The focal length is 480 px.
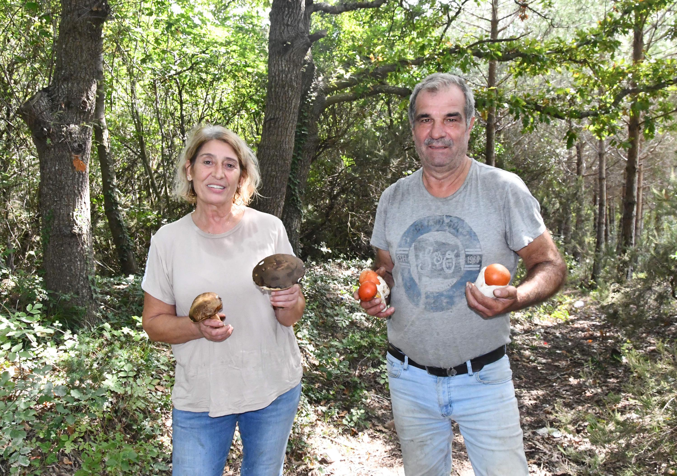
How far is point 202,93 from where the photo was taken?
38.1 feet

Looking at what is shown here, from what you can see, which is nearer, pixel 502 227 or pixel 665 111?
pixel 502 227

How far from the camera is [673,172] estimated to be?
7906 millimetres

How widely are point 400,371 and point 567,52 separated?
8.73 meters

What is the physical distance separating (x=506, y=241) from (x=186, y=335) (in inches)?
65.8

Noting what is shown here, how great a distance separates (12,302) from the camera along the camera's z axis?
538cm

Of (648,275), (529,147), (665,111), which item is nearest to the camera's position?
(648,275)

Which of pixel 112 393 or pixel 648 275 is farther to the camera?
pixel 648 275

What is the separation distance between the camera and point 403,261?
8.64 feet

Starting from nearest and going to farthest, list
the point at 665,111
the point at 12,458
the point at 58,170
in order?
the point at 12,458 → the point at 58,170 → the point at 665,111

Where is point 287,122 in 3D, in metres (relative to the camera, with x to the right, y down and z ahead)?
(-0.73, -1.66, 6.82)

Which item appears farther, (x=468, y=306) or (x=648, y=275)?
(x=648, y=275)

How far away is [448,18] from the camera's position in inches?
389

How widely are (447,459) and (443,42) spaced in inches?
329

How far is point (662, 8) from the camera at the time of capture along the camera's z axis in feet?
28.3

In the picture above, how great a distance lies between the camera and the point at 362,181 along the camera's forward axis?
12336mm

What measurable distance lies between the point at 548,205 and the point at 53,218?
58.0ft

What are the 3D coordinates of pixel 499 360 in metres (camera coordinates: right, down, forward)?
(0.84, 0.64, 2.48)

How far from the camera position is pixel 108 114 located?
1138 cm

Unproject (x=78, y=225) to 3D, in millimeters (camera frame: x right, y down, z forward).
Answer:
(-2999, -150, 5492)

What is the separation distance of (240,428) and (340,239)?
1019 centimetres

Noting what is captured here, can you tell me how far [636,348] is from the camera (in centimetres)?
718

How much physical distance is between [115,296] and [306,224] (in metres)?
5.98
